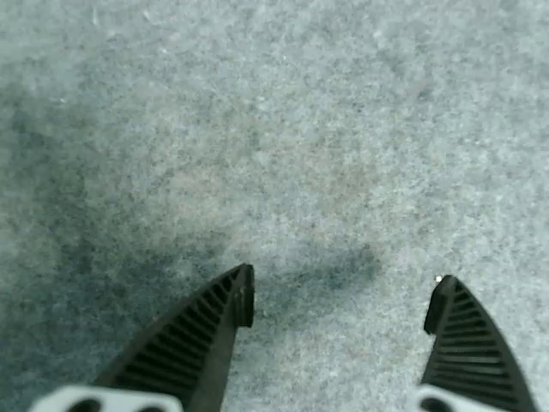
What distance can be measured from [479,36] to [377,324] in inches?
4.75

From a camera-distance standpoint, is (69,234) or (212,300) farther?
(69,234)

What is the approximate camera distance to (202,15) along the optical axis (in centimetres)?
15.6

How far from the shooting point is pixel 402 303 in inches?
5.52

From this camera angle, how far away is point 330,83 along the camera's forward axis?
152mm

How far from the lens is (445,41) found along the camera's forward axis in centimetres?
15.6

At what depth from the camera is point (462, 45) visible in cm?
15.6

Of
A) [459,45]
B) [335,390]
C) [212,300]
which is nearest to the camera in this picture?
[212,300]

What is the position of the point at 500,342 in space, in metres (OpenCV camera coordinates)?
(0.050, 0.032, 0.090)

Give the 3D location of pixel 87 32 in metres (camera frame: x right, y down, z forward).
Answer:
(-0.079, -0.069, 0.154)

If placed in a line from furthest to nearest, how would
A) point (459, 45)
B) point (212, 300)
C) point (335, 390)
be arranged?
point (459, 45) → point (335, 390) → point (212, 300)

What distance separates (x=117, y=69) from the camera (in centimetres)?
15.1

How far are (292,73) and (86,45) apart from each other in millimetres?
82

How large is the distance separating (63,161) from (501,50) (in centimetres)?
17.6

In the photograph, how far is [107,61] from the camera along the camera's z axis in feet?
0.50

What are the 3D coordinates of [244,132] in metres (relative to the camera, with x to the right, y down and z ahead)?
(-0.016, -0.028, 0.148)

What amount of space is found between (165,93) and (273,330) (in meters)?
0.10

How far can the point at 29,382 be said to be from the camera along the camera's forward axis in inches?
5.27

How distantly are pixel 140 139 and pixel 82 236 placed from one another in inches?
1.63

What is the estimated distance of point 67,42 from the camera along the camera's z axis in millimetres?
153

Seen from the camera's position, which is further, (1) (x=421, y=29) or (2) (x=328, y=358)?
(1) (x=421, y=29)

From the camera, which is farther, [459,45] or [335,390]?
[459,45]

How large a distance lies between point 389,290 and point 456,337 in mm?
46
